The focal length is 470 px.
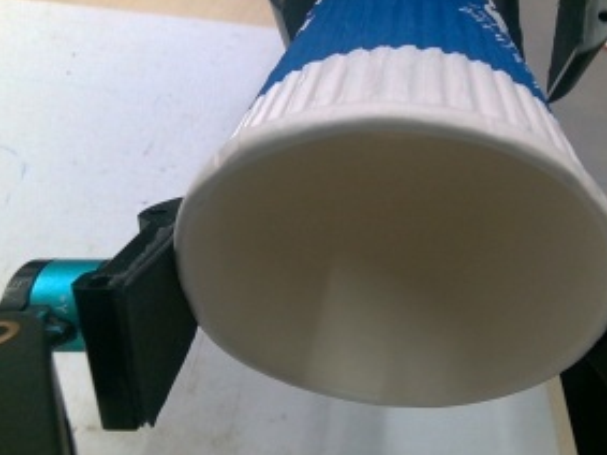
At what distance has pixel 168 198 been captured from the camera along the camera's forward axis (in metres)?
0.287

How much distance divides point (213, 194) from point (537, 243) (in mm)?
50

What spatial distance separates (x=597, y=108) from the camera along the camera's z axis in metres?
1.517

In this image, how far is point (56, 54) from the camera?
0.388m

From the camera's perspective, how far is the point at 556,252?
0.223ft

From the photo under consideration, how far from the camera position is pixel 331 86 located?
0.065 m

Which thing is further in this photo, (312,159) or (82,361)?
(82,361)

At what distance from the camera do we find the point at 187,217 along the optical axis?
0.253ft

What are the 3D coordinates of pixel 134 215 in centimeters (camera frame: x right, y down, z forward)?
(-9.8, -0.7, 27.7)

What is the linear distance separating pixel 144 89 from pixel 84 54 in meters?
0.074

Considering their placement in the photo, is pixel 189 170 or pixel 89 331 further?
pixel 189 170

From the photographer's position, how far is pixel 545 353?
7.8cm

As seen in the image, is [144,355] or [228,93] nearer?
[144,355]

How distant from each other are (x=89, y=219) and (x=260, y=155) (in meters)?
0.239

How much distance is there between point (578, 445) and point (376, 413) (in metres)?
0.094

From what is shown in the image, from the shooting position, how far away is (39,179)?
0.969 ft

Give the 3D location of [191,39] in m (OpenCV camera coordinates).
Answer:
(-0.097, -0.164, 0.408)
